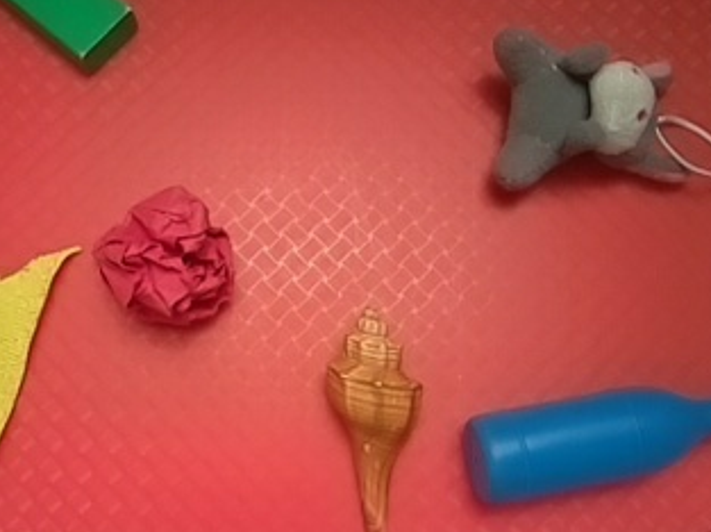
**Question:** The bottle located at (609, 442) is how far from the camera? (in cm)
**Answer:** About 27.1 cm.

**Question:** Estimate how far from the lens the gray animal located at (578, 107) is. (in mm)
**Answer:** About 293 mm.

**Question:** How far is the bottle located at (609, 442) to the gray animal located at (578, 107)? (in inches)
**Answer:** About 4.8 in.

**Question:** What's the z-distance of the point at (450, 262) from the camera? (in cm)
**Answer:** About 30.5 cm.

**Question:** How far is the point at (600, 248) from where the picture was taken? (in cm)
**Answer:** About 31.4 cm.

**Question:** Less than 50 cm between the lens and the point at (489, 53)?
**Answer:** Yes.

